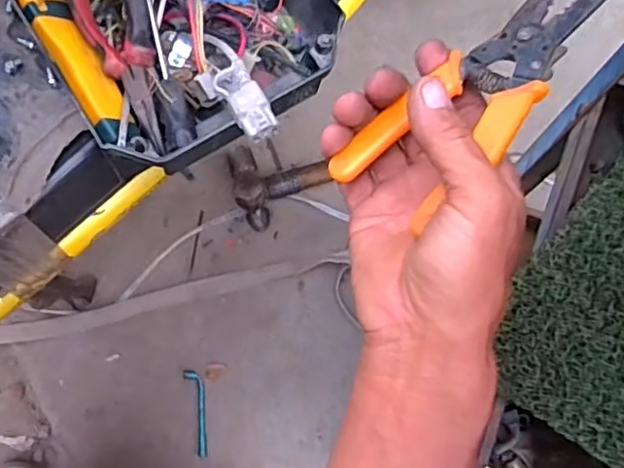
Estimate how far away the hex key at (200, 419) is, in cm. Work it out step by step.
Edges: (191, 369), (207, 457)
Actual size ≈ 12.3 cm
Apparent size = √((207 - 191)² + (457 - 369)²) = 89 px
Focal length ≈ 600 px
Depth = focal length · actual size / apparent size = 600 · 12.3 / 89 = 82.9 cm
